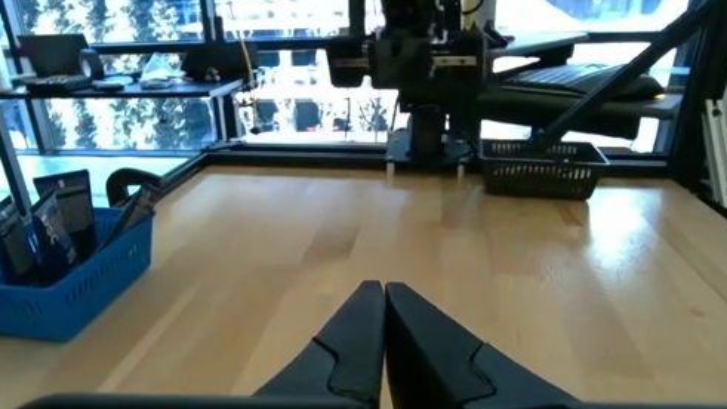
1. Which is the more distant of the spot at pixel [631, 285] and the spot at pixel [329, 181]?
the spot at pixel [329, 181]
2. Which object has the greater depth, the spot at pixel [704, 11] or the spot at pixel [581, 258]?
the spot at pixel [704, 11]
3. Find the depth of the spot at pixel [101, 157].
about 3548 millimetres
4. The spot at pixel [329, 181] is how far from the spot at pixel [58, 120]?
about 3655 millimetres
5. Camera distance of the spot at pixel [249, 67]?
about 2298 millimetres
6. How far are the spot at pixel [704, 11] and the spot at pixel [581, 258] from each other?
about 392 millimetres
